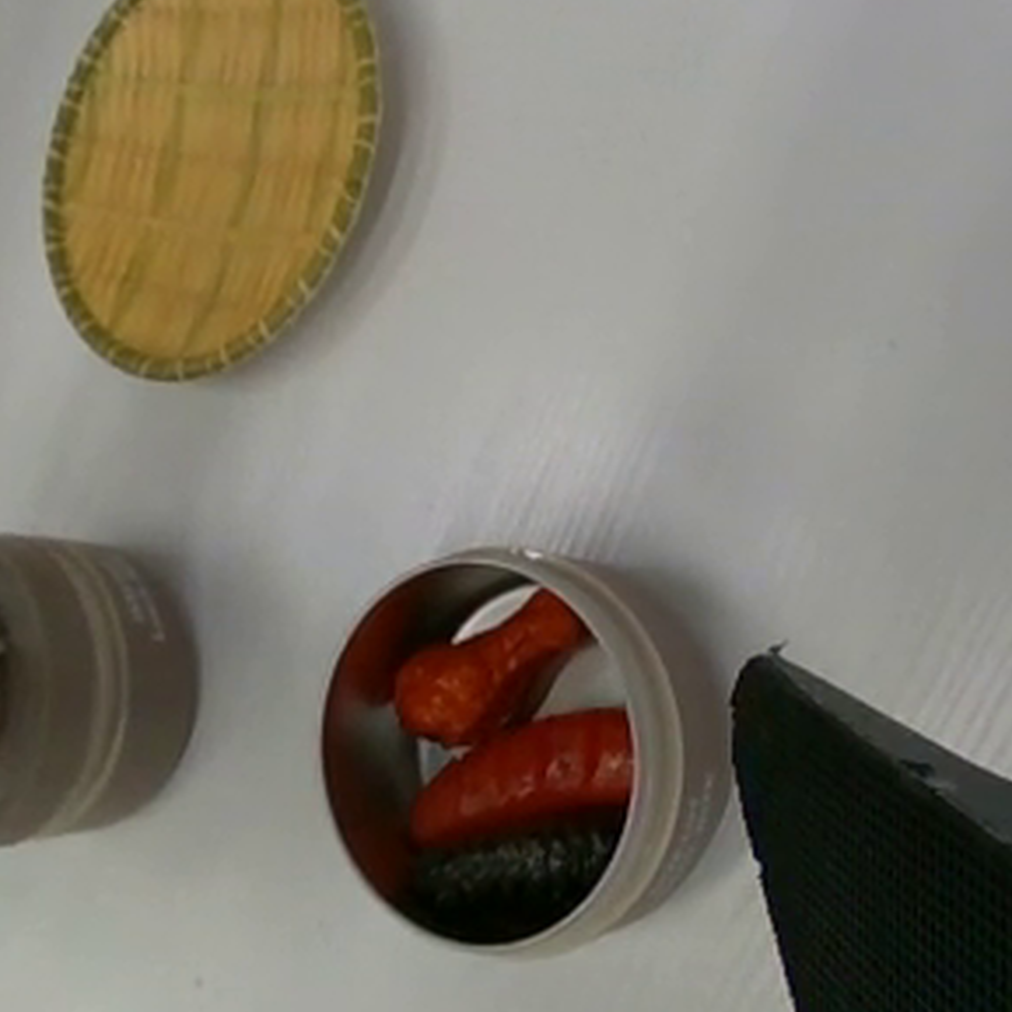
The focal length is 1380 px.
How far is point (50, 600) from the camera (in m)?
0.495
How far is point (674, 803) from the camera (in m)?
0.361
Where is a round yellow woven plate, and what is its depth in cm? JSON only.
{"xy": [218, 117], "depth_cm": 54.2}
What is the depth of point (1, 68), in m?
0.650
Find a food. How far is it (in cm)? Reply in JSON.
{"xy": [467, 691], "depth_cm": 41.0}
